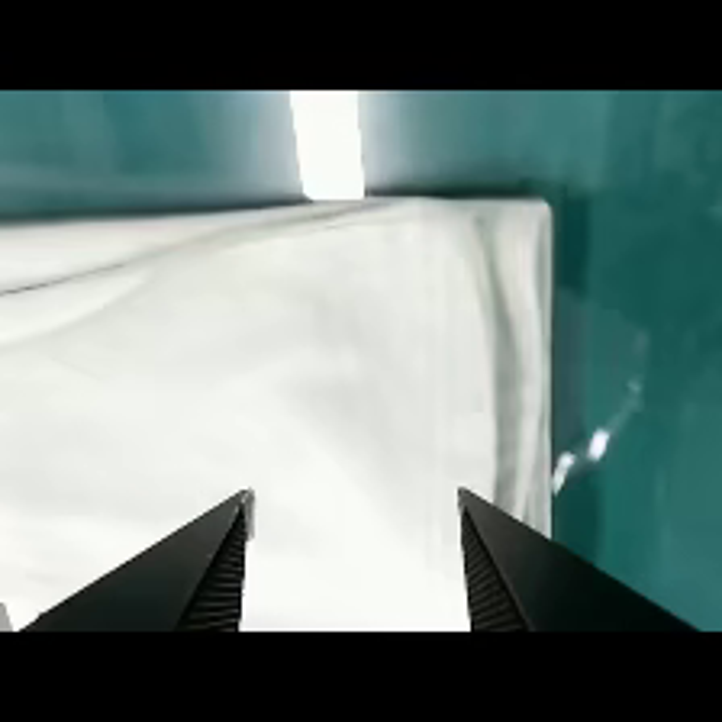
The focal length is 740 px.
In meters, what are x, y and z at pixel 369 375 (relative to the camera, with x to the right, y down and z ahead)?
(0.021, -0.009, 0.273)

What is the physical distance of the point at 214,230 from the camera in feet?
0.88

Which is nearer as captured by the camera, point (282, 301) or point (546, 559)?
point (546, 559)

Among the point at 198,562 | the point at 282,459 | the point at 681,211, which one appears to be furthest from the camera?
the point at 282,459

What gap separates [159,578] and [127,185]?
0.20 metres

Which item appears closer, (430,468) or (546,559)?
(546,559)

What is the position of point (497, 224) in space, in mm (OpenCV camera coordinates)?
(59, -56, 235)

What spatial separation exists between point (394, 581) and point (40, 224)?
20.8 centimetres

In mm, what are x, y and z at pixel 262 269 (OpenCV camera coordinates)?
(-18, -48, 269)

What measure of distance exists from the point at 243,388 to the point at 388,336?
0.07 m

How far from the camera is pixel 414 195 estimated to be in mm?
247

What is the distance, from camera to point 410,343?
0.26 meters

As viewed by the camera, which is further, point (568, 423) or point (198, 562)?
point (568, 423)

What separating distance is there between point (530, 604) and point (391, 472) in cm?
16.2

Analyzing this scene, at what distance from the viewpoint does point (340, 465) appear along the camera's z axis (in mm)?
296

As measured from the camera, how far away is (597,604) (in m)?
0.12

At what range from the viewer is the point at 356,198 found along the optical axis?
0.831ft

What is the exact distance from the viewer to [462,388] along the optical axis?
0.26 meters

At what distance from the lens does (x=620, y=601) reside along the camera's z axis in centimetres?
11.6

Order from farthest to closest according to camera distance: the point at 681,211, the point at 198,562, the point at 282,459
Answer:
the point at 282,459, the point at 681,211, the point at 198,562

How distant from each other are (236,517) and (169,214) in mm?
165

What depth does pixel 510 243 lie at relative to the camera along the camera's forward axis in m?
0.24

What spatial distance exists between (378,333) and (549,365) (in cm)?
6.0
